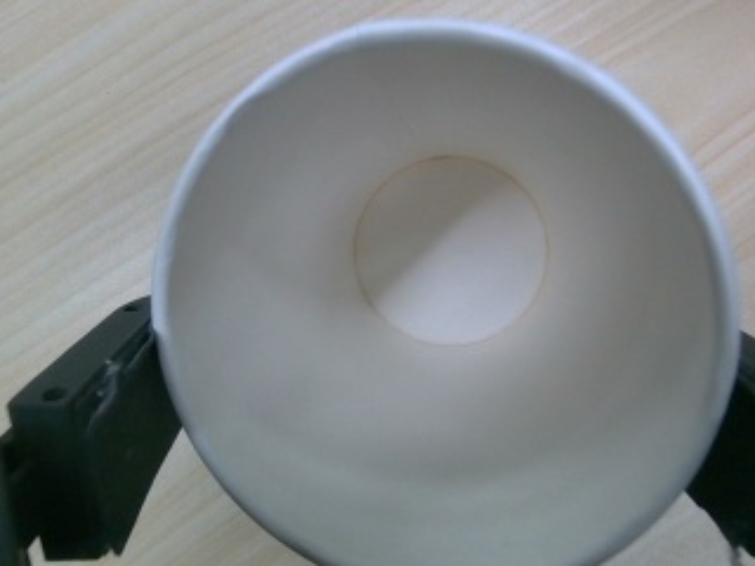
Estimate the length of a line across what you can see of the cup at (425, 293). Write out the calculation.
Real span: about 7.9 cm
Opposite edges: (154, 293), (734, 293)
Span in pixels = 734 - 154 = 580 px
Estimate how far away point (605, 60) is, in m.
0.171
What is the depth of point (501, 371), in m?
0.107
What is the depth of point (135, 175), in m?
0.174
